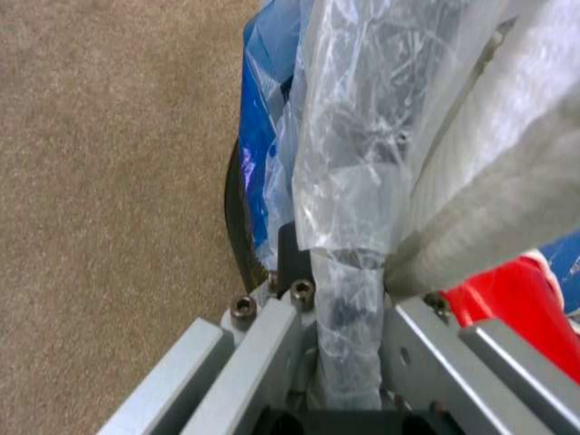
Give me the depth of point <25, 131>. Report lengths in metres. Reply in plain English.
In camera coordinates, point <25, 131> has a depth of 0.299 metres.

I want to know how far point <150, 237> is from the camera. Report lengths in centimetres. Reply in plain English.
From where the picture was taken, point <150, 237> is about 32.1 centimetres away.

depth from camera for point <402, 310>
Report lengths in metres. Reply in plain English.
The camera is separated from point <402, 310> by 0.086 metres.

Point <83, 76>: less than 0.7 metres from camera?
Yep.

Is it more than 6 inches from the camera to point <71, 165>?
Yep.

